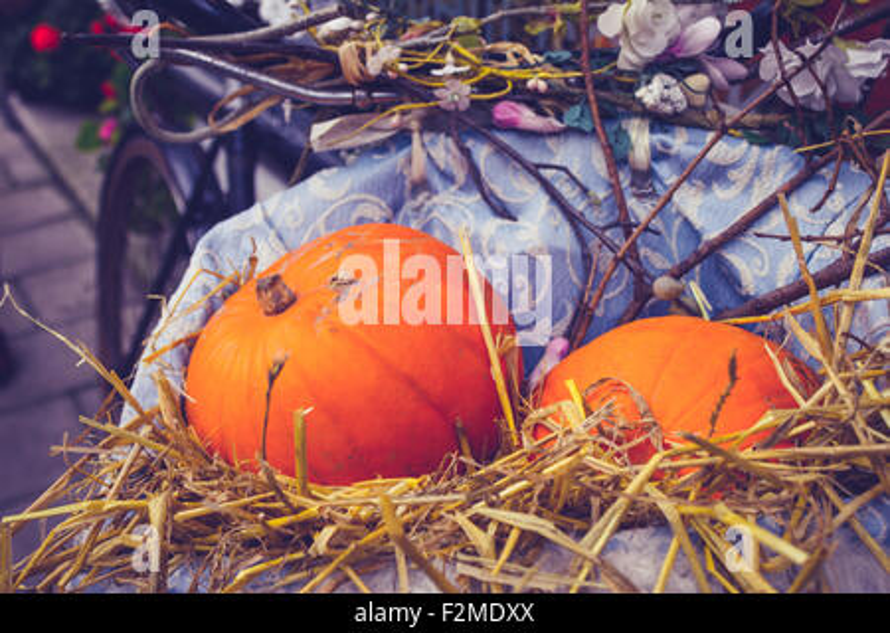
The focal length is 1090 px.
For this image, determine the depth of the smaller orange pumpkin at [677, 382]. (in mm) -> 827 mm
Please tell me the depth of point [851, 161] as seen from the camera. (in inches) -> 36.5 in
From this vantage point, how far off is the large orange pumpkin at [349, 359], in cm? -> 82.8 cm
